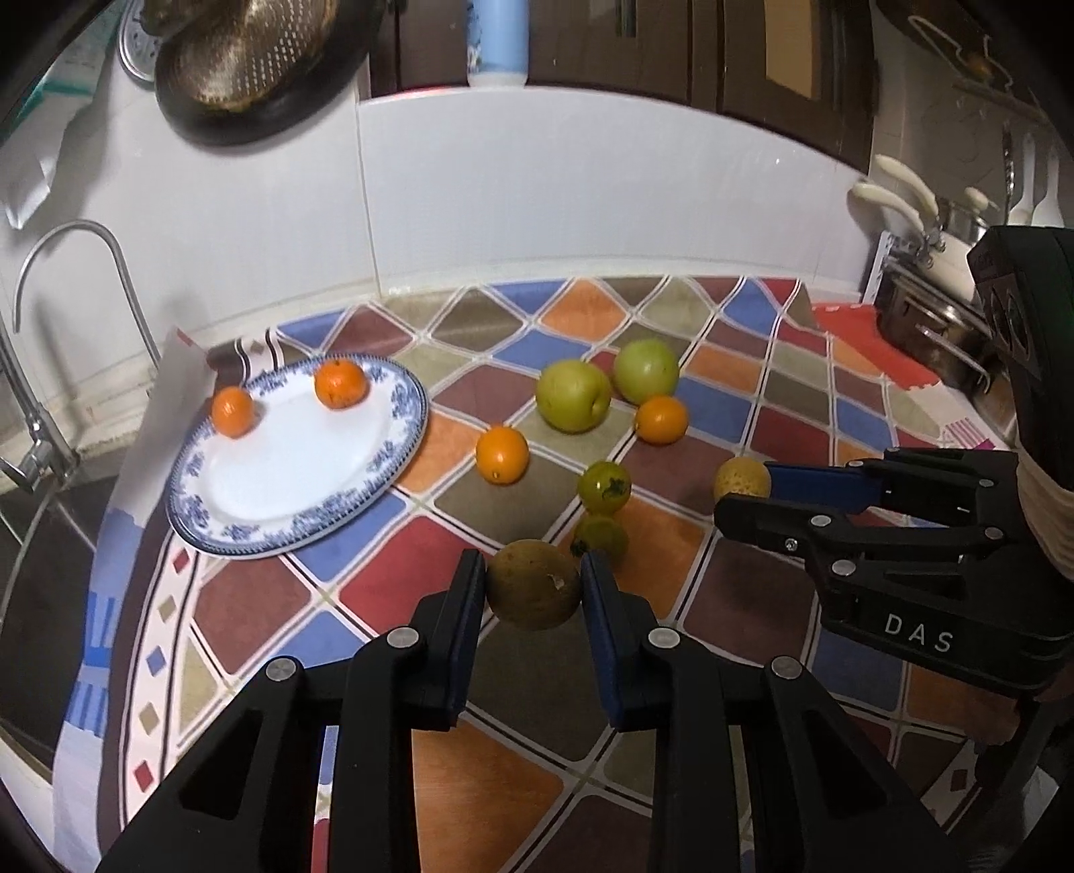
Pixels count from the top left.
<question>How far from the camera would you say the green fruit @ 605,483 is? Roughly is fine.</question>
<answer>8 inches</answer>
<question>Compute the depth of the brownish-yellow fruit @ 531,583 in camera coordinates. Roughly is fine.</question>
<answer>4 inches</answer>
